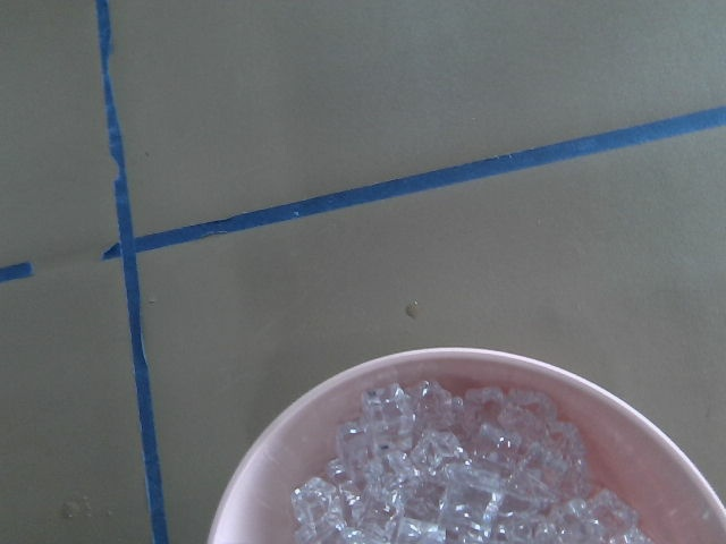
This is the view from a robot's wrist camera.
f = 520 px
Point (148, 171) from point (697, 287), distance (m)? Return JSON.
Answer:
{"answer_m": 0.329}
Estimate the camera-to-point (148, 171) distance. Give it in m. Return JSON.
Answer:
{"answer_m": 0.339}
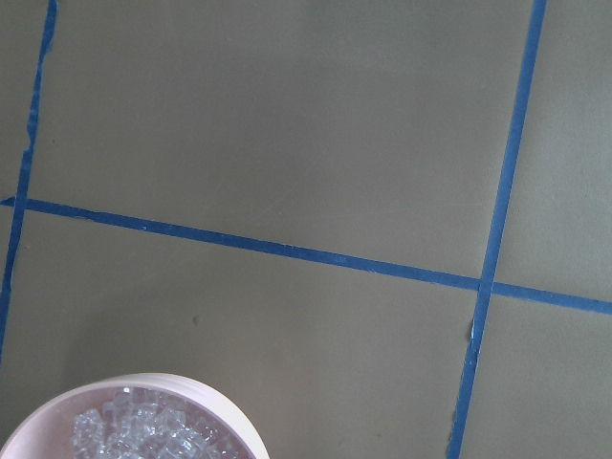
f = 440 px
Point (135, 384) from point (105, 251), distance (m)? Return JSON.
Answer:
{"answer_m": 0.144}
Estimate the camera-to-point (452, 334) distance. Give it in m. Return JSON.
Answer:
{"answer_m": 0.366}
